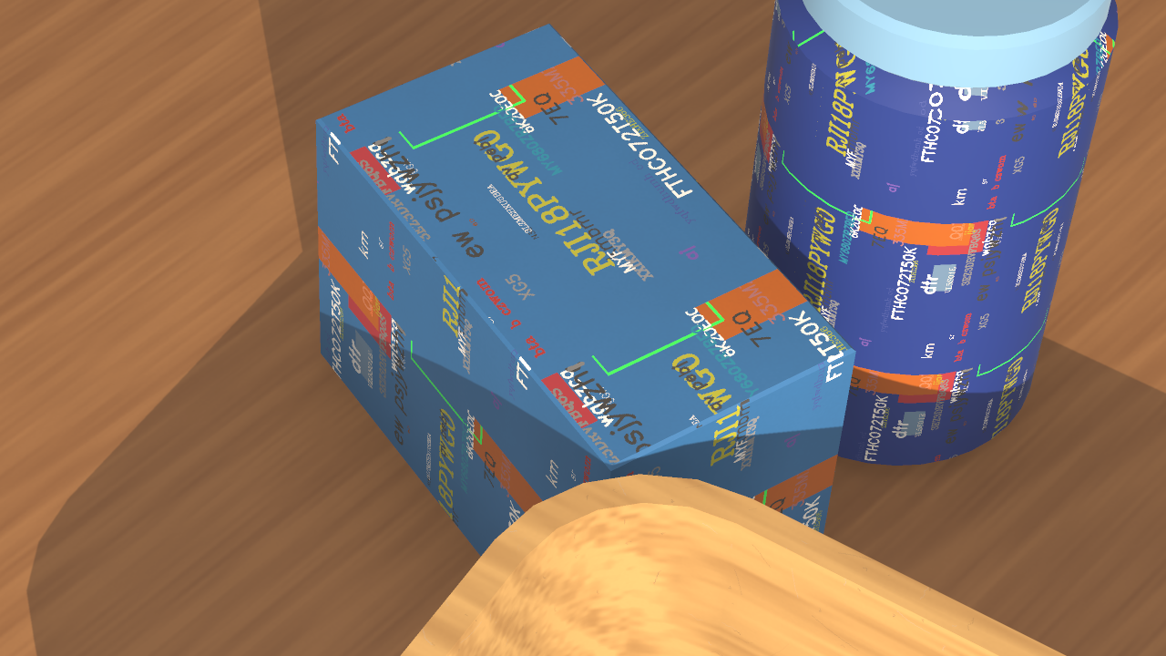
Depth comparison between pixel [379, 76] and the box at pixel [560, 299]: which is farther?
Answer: pixel [379, 76]
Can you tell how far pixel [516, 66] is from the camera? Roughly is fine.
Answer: roughly 0.71 m
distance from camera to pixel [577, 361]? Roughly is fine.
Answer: roughly 0.65 m
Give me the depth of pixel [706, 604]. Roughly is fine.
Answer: roughly 0.65 m
